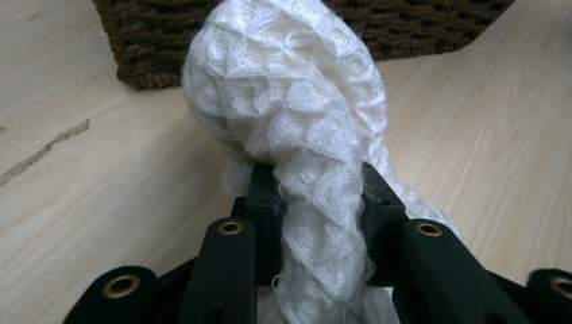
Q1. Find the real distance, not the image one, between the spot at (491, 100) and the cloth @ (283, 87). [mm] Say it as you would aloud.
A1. two hundred fifteen millimetres

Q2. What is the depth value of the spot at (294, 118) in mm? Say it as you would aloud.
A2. seventy-seven millimetres

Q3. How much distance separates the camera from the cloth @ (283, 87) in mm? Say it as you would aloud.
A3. seventy-nine millimetres

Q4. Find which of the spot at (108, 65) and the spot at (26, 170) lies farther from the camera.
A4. the spot at (108, 65)

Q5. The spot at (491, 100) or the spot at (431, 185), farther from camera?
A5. the spot at (491, 100)

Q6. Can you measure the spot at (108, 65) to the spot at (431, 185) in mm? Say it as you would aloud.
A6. two hundred six millimetres

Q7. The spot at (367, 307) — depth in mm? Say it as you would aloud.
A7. seventy-five millimetres

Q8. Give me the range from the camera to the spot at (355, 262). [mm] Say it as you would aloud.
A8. seventy millimetres

